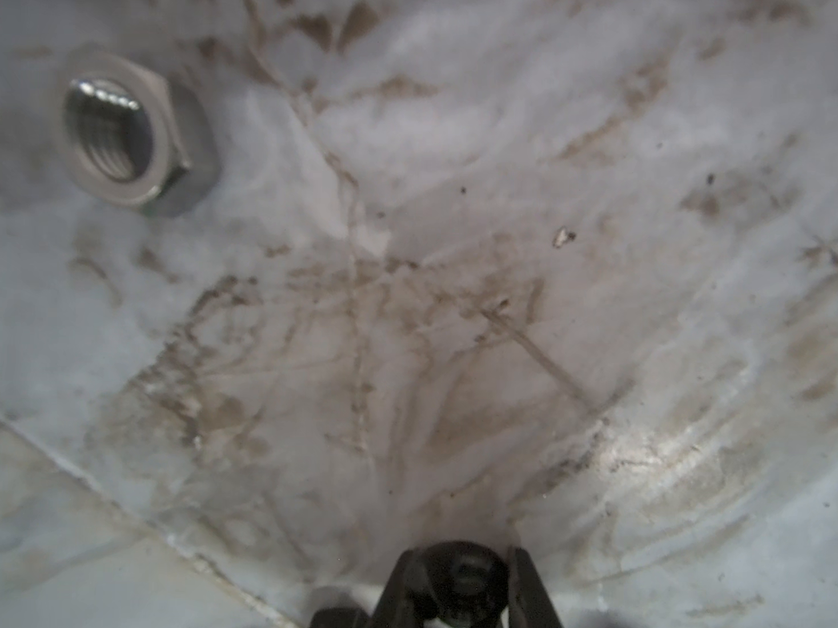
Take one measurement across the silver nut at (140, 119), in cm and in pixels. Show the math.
Real size ≈ 2.2 cm
Edge pixels: (104, 199), (161, 76)
Apparent size = sqrt((161 - 104)^2 + (199 - 76)^2) = 136 px
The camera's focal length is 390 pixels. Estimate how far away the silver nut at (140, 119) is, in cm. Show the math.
Depth = focal length * real size / apparent size = 390 * 2.2 / 136 = 6.3 cm
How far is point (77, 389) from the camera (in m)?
0.09
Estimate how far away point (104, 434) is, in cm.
9.1
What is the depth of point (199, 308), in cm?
8.1
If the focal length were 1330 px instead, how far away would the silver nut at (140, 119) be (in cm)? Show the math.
Depth = focal length * real size / apparent size = 1330 * 2.2 / 136 = 21.5 cm
